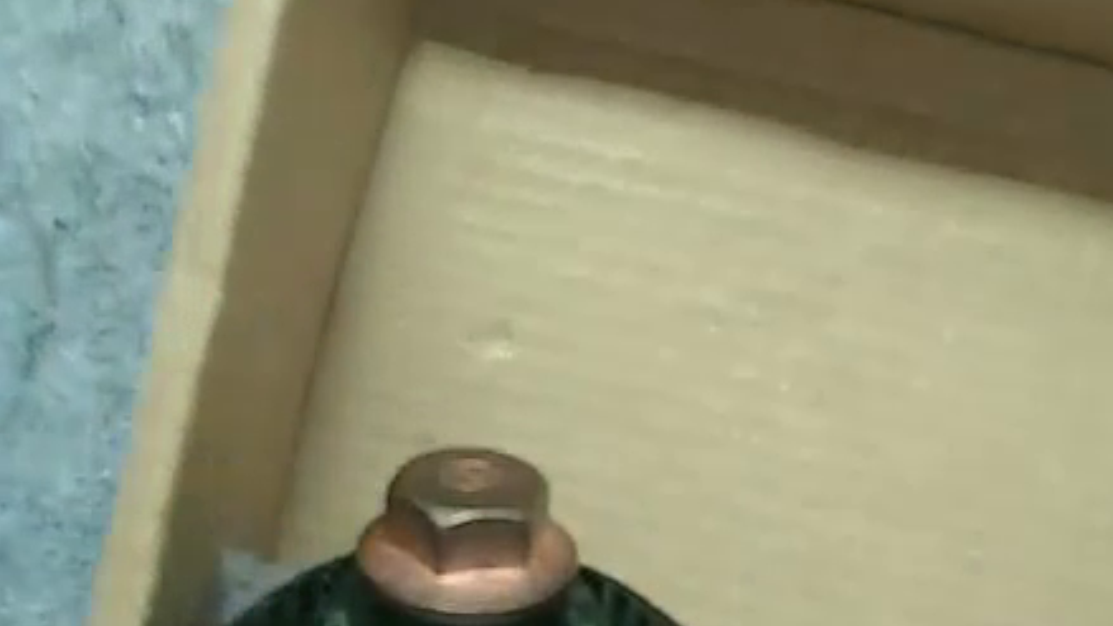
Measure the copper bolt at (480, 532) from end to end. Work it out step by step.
Actual size ≈ 1.9 cm
Opposite edges: (366, 532), (564, 532)
Size in the image = 564 - 366 = 198 px
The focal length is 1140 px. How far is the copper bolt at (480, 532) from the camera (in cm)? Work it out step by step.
Distance from the camera = focal length * actual size / size in the image = 1140 * 1.9 / 198 = 10.9 cm
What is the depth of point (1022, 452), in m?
0.141
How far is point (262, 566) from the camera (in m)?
0.119
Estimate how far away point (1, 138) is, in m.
0.137
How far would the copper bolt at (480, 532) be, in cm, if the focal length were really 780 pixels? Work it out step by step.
Distance from the camera = focal length * actual size / size in the image = 780 * 1.9 / 198 = 7.5 cm
